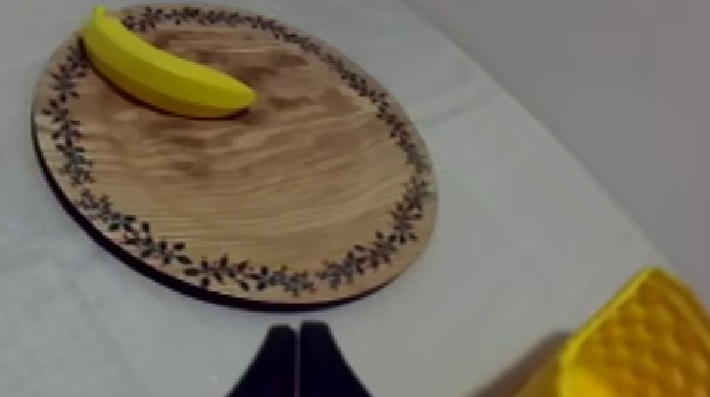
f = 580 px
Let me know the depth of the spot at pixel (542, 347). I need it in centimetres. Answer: It's roughly 39.7 centimetres from the lens.
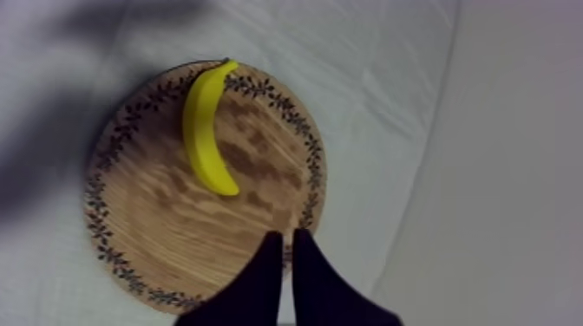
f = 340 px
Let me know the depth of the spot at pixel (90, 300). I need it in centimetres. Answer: It's roughly 29.9 centimetres from the lens.
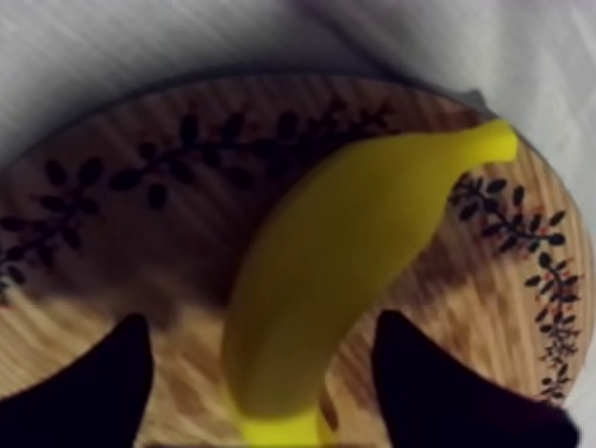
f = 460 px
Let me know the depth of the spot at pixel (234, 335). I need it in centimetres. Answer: It's roughly 11.7 centimetres from the lens.
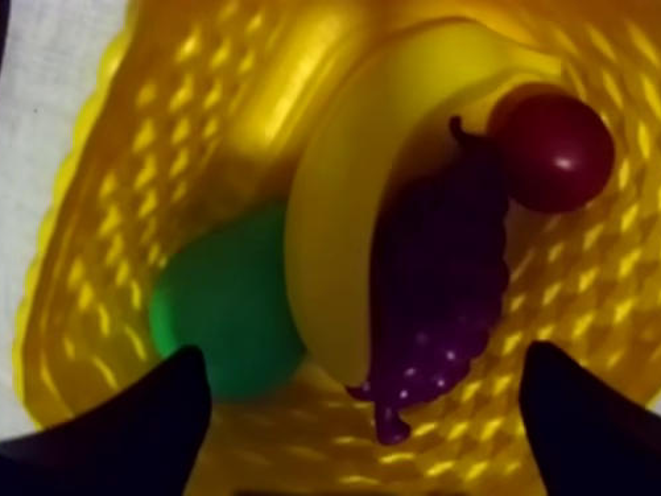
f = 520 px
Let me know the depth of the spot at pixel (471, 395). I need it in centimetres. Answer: It's roughly 20.3 centimetres from the lens.
